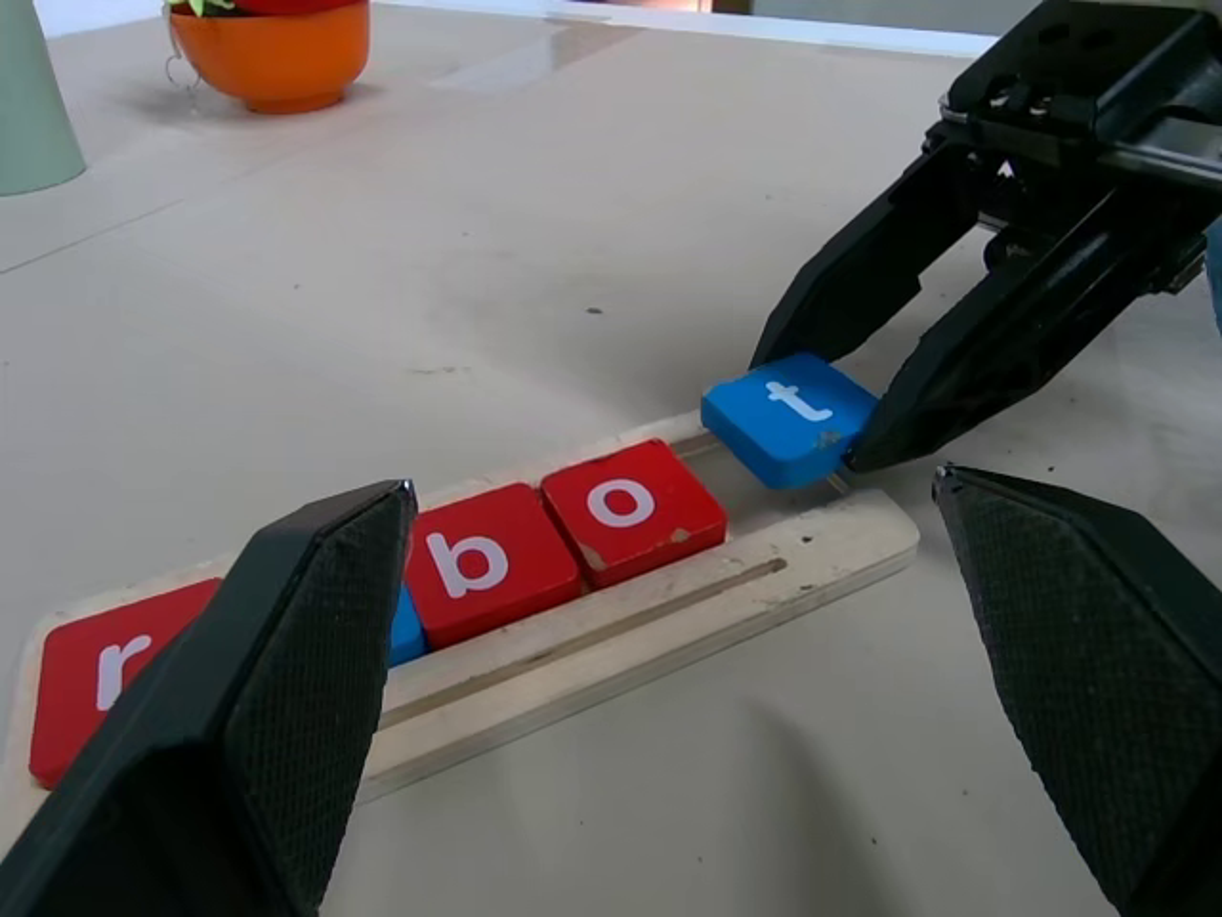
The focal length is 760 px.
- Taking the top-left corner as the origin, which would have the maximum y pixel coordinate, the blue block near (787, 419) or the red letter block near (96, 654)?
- The red letter block
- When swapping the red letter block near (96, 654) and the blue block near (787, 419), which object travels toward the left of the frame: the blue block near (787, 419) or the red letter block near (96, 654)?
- The blue block
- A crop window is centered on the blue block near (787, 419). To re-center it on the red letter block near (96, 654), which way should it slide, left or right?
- Left
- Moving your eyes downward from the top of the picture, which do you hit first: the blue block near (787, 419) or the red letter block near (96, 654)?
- The blue block
